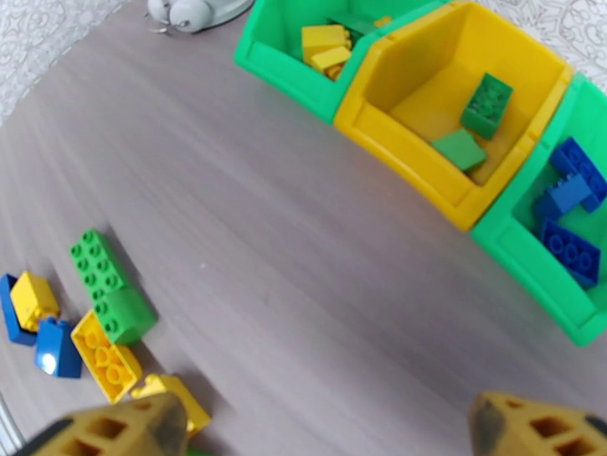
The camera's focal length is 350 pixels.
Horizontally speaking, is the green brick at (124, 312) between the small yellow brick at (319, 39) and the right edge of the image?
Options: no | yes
no
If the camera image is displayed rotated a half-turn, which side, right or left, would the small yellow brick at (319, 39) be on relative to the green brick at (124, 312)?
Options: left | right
left
